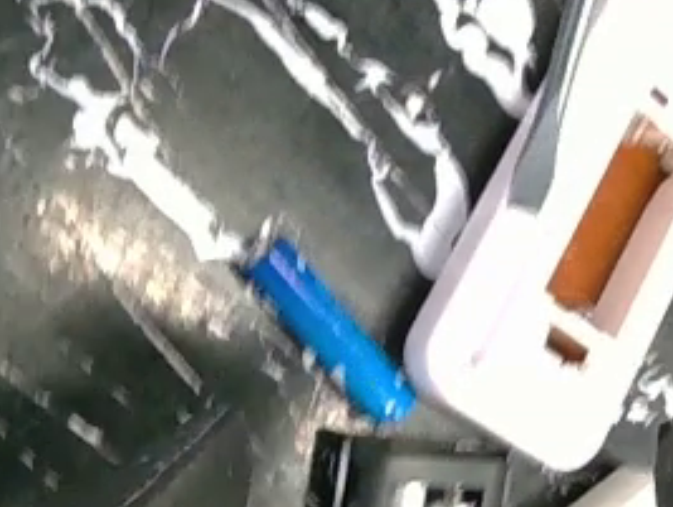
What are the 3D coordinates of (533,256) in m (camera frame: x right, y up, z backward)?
(0.039, -0.001, -0.191)

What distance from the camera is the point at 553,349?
199 mm

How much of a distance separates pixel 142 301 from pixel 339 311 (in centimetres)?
3.6

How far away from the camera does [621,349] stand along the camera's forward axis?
200 mm

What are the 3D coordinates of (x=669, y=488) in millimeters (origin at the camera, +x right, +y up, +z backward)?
(48, -34, -136)

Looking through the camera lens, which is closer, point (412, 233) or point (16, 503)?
point (16, 503)

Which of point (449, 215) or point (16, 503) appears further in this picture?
point (449, 215)

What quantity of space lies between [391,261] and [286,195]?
0.026 metres

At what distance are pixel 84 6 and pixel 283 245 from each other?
5.4cm

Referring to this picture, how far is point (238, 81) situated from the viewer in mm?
190

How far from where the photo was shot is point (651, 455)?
0.228m

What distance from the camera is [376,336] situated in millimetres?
201

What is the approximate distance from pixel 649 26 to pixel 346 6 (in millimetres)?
63

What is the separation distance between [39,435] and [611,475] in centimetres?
12.4

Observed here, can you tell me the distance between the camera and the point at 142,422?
0.605 feet

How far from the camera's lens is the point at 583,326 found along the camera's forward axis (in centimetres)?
19.5

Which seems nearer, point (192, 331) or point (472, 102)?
point (192, 331)

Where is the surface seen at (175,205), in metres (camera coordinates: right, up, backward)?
(-0.029, 0.009, -0.186)

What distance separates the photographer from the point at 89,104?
18.0 centimetres

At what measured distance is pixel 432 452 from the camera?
19.6 cm

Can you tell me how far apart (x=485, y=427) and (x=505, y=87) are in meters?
0.074
